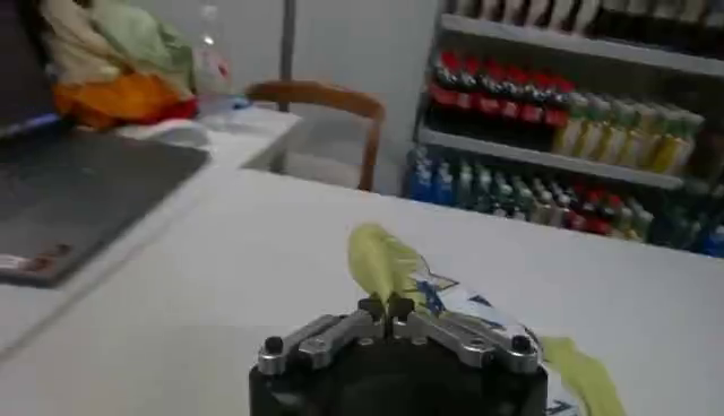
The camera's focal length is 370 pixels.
Which object lies further away from the lens, the point at x=706, y=29 or the point at x=404, y=45?
(A) the point at x=404, y=45
(B) the point at x=706, y=29
(A)

Which object lies further away from the lens, the point at x=695, y=375 or the point at x=583, y=141?
(A) the point at x=695, y=375
(B) the point at x=583, y=141
(B)

Which object lies further away from the lens, the point at x=285, y=70 or the point at x=603, y=112?
(A) the point at x=285, y=70
(B) the point at x=603, y=112
(A)

Where along the depth axis is the point at x=698, y=138, counting from the camera?
(A) 0.71 m
(B) 1.21 m
(B)

Checking: how far is the point at x=285, y=70 from the point at x=603, y=112?
(A) 0.73 m
(B) 1.35 m
(B)

Not the pixel distance, the real one: how far is the point at x=404, y=45 from the point at x=706, y=29?
(A) 0.50 m
(B) 1.03 m
(B)

Roughly how far is the point at x=583, y=141 from the point at x=695, y=375 in the actual scene?
(A) 1.05 m
(B) 3.27 m
(C) 1.85 m
(A)

